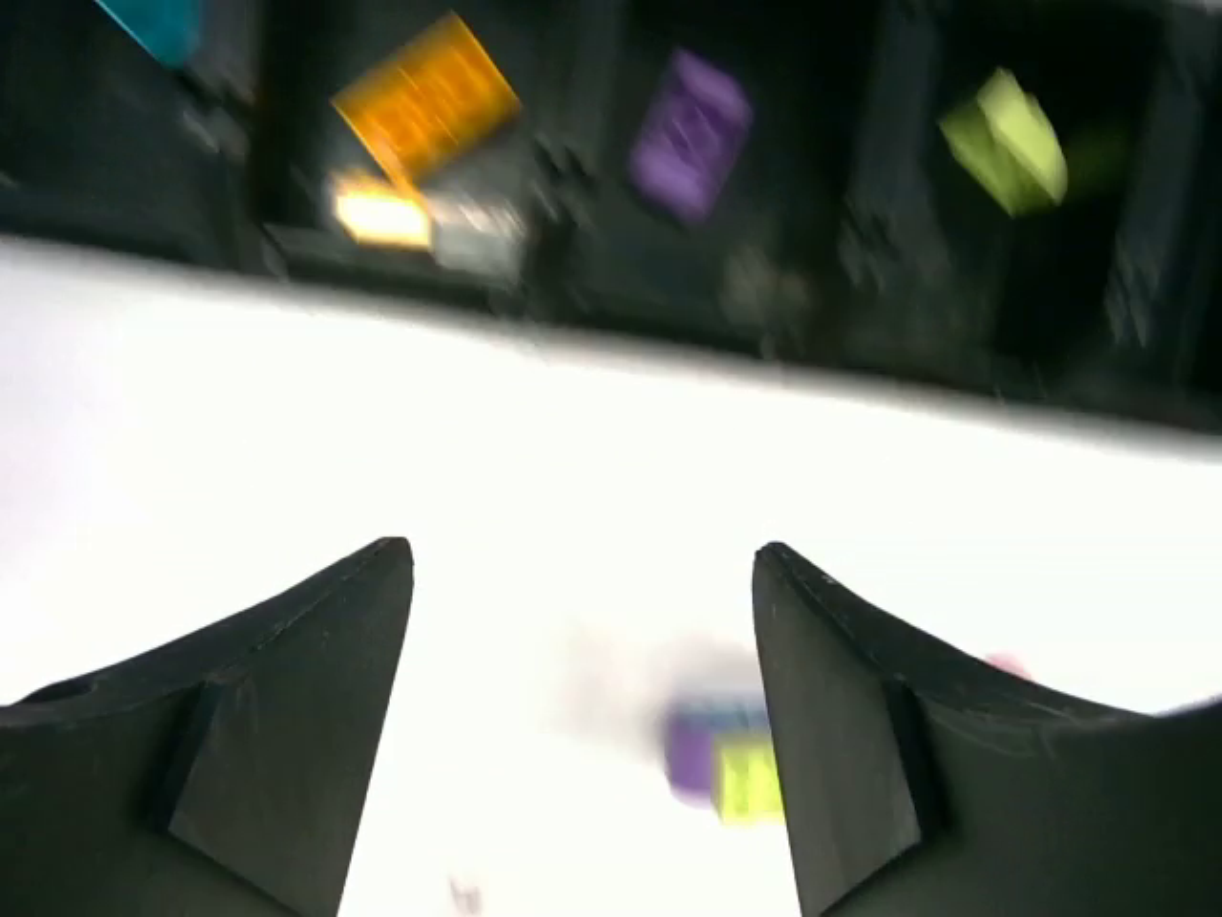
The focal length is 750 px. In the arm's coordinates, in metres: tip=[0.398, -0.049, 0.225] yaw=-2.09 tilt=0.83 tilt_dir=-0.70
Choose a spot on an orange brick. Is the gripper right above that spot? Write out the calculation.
Orange brick: at (426, 100)
Spot straight below the gripper: (509, 475)
Gap right in the picture: about -0.036 m
Gap up in the picture: about 0.164 m
Picture right, in the arm's axes = (cos(yaw), sin(yaw)) = (cos(-2.09), sin(-2.09)) = (-0.496, -0.868)
Picture up, in the arm's axes = (-sin(yaw), cos(yaw)) = (0.868, -0.496)
Move = gap right * picture right + gap up * picture up = -0.036 * (-0.496, -0.868) + 0.164 * (0.868, -0.496) = (0.160, -0.050) m
New position = tip + move = (0.398, -0.049) + (0.160, -0.050) = (0.558, -0.099) m
Distance to move = sqrt(0.160^2 + (-0.050)^2) = 0.168 m
Lined up (within 0.02 m)? 0.168 >= 0.02, so no
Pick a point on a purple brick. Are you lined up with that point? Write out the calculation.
Purple brick: at (688, 130)
Spot straight below the gripper: (509, 475)
Gap right in the picture: about 0.077 m
Gap up in the picture: about 0.153 m
Picture right, in the arm's axes = (cos(yaw), sin(yaw)) = (cos(-2.09), sin(-2.09)) = (-0.496, -0.868)
Picture up, in the arm's axes = (-sin(yaw), cos(yaw)) = (0.868, -0.496)
Move = gap right * picture right + gap up * picture up = 0.077 * (-0.496, -0.868) + 0.153 * (0.868, -0.496) = (0.095, -0.143) m
New position = tip + move = (0.398, -0.049) + (0.095, -0.143) = (0.493, -0.192) m
Distance to move = sqrt(0.095^2 + (-0.143)^2) = 0.172 m
Lined up (within 0.02 m)? 0.172 >= 0.02, so no
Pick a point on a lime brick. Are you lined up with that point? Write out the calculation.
Lime brick: at (1007, 140)
Spot straight below the gripper: (509, 475)
Gap right in the picture: about 0.226 m
Gap up in the picture: about 0.155 m
Picture right, in the arm's axes = (cos(yaw), sin(yaw)) = (cos(-2.09), sin(-2.09)) = (-0.496, -0.868)
Picture up, in the arm's axes = (-sin(yaw), cos(yaw)) = (0.868, -0.496)
Move = gap right * picture right + gap up * picture up = 0.226 * (-0.496, -0.868) + 0.155 * (0.868, -0.496) = (0.022, -0.273) m
New position = tip + move = (0.398, -0.049) + (0.022, -0.273) = (0.420, -0.322) m
Distance to move = sqrt(0.022^2 + (-0.273)^2) = 0.274 m
Lined up (within 0.02 m)? 0.274 >= 0.02, so no
